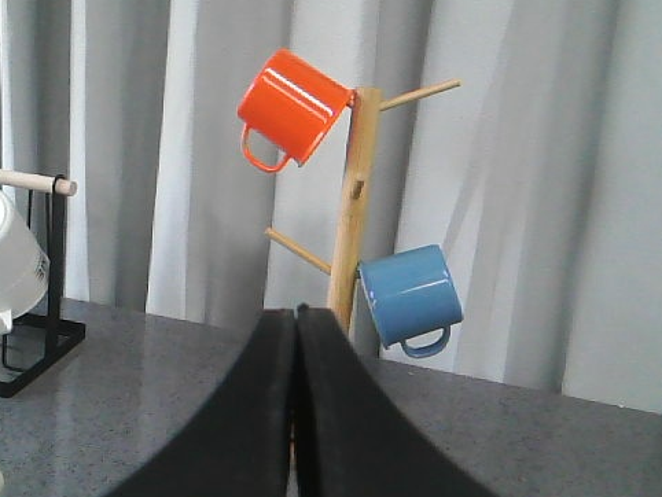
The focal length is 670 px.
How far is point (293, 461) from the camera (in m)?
0.10
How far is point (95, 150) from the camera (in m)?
0.76
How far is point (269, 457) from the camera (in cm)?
6.9
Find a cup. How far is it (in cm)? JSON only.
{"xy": [293, 103], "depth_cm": 50.9}
